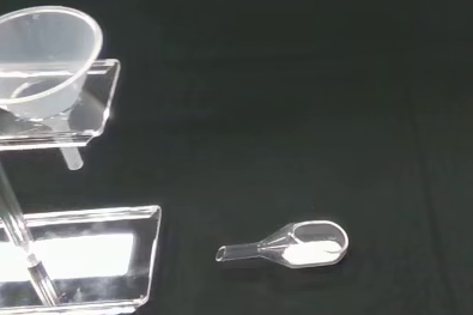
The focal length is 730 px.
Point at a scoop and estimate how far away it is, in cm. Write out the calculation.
Pixel: (290, 246)
Edge pixels: (217, 253), (348, 240)
Size in pixels = sqrt((348 - 217)^2 + (253 - 240)^2) = 132 px
Real size: about 10.7 cm
Distance = focal length * real size / size in pixels = 730 * 10.7 / 132 = 59.2 cm
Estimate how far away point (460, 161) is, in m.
0.669
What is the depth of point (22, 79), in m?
0.485
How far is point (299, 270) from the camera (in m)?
0.584
